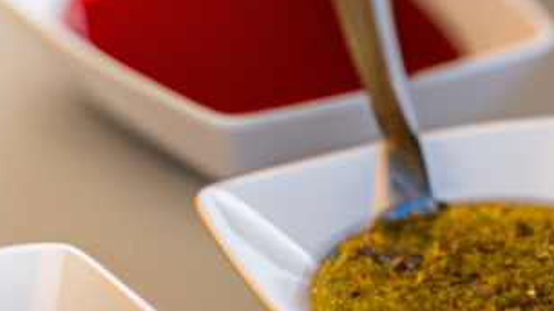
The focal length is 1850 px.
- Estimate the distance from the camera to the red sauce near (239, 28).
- 48.2cm
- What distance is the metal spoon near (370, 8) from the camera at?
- 44.7cm
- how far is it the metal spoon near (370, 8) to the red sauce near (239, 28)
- 5.0cm
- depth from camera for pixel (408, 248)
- 40.1cm
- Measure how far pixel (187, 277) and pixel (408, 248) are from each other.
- 5.7cm
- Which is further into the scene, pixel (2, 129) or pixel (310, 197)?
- pixel (2, 129)
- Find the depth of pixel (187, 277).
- 42.6cm
